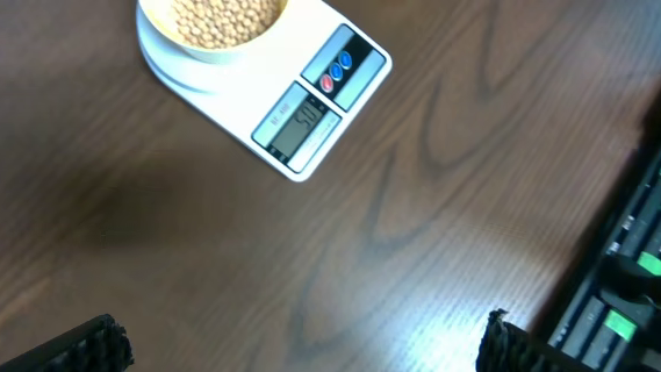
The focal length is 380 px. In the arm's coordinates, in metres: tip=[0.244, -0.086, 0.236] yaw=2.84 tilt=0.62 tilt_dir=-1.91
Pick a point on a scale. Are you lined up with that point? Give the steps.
Scale: at (303, 116)
Spot straight below the gripper: (296, 291)
Gap right in the image ~ 0.004 m
Gap up in the image ~ 0.156 m
Image right, in the arm's axes = (cos(yaw), sin(yaw)) = (cos(2.84), sin(2.84)) = (-0.955, 0.297)
Image up, in the arm's axes = (-sin(yaw), cos(yaw)) = (-0.297, -0.955)
Move = gap right * image right + gap up * image up = 0.004 * (-0.955, 0.297) + 0.156 * (-0.297, -0.955) = (-0.050, -0.148) m
Goal = tip + move = (0.244, -0.086) + (-0.050, -0.148) = (0.194, -0.234) m
Distance to move = sqrt((-0.050)**2 + (-0.148)**2) = 0.156 m
Lined up (within 0.02 m)? 0.156 >= 0.02, so no
